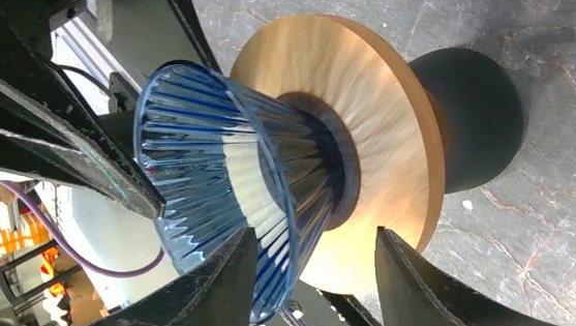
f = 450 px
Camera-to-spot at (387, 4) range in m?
0.307
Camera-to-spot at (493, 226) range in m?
0.284
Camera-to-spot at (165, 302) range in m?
0.087
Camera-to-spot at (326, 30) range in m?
0.166
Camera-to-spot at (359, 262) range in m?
0.182
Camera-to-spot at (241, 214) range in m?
0.204
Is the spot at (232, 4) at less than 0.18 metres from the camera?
No
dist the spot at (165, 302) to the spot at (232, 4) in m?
0.385
